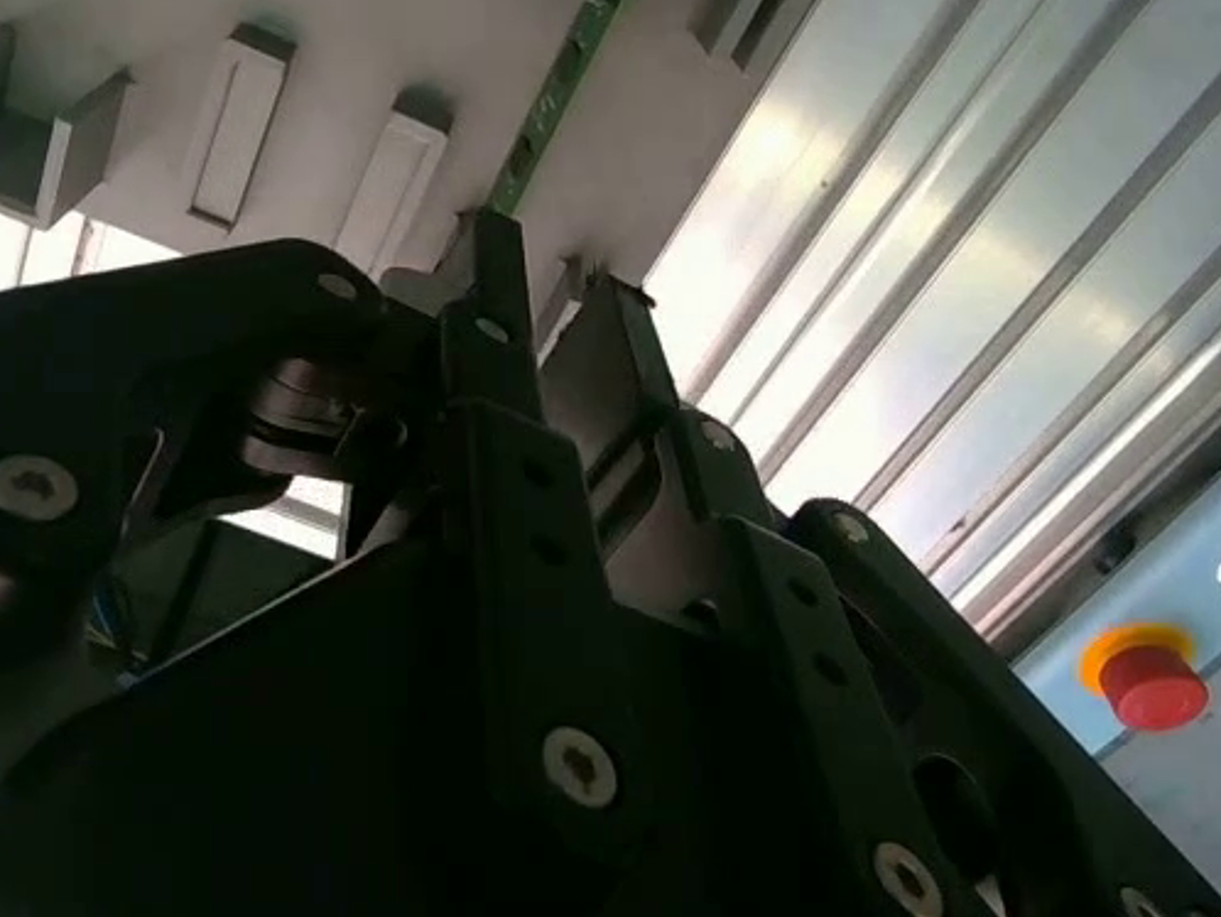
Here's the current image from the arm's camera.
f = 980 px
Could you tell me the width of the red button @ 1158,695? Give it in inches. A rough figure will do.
1
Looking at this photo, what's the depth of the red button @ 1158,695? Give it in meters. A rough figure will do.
0.32
